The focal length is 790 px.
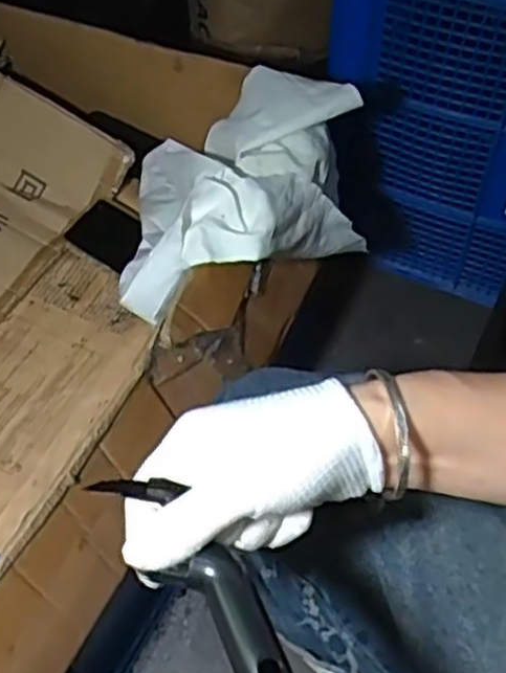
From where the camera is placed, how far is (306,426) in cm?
36.5

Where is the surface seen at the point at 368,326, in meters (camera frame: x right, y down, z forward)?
(0.158, -0.015, 1.087)

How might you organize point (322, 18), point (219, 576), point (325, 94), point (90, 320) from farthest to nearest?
point (322, 18) > point (90, 320) > point (325, 94) > point (219, 576)

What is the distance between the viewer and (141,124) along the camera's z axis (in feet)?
3.04

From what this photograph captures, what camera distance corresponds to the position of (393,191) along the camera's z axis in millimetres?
1031

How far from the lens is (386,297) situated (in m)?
1.11

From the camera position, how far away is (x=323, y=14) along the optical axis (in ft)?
3.60

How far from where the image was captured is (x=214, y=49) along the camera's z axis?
118.6 centimetres

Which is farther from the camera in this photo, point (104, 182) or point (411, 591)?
point (104, 182)

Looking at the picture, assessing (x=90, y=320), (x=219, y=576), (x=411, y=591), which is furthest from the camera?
(x=90, y=320)

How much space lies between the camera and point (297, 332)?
3.500 feet

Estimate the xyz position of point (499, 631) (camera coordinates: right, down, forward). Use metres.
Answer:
(0.148, 0.177, 0.489)

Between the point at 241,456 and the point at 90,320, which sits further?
the point at 90,320

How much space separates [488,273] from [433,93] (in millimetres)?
279

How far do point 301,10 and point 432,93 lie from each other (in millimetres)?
319

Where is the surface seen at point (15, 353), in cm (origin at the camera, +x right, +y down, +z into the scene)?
(-24.4, 1.7, 80.8)

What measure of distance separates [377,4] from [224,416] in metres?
0.62

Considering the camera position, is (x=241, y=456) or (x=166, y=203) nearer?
(x=241, y=456)

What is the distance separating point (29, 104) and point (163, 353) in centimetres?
38.7

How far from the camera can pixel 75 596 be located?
633 mm

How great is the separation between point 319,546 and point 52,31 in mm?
653

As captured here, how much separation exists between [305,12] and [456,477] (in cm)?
89.7

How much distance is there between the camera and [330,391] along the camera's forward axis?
37.0cm
